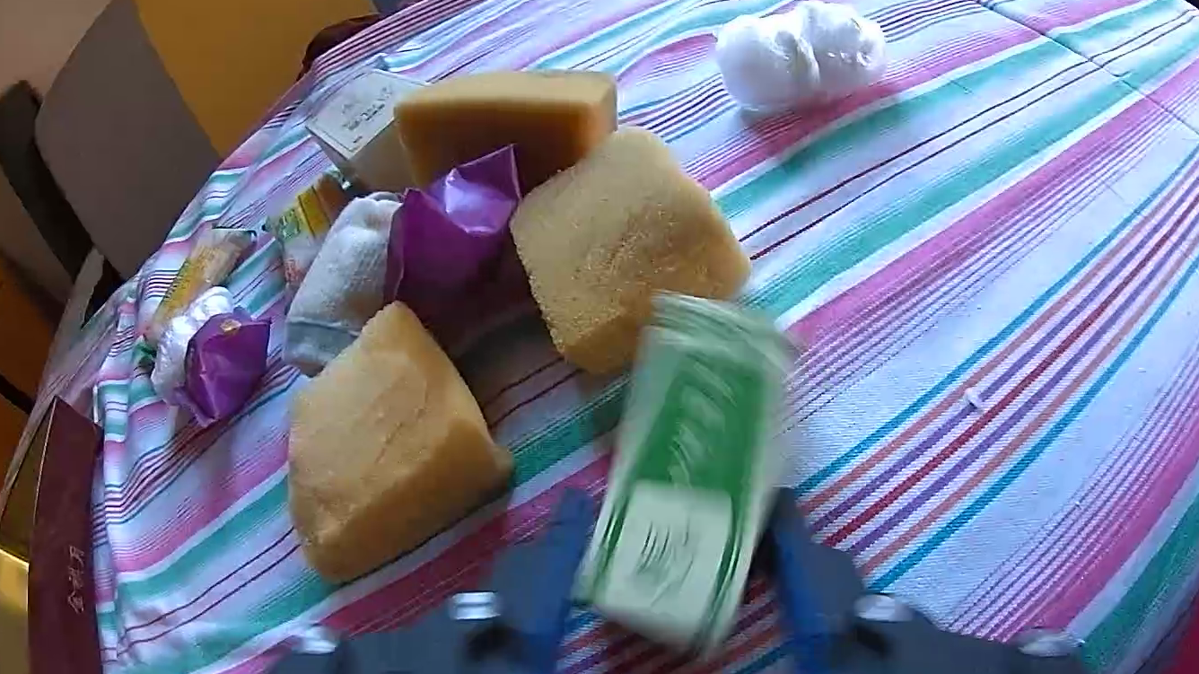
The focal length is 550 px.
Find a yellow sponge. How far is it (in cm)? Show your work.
Location: (617, 228)
Edge pixels: (538, 303), (707, 192)
Span in pixels = √((707 − 538)² + (303 − 192)²) = 202 px
True span ≈ 5.4 cm
Depth = focal length × true span ÷ span in pixels = 550 × 5.4 ÷ 202 = 14.7 cm
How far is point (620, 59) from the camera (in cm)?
27.0
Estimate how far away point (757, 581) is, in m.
0.125
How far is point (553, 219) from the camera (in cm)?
15.7
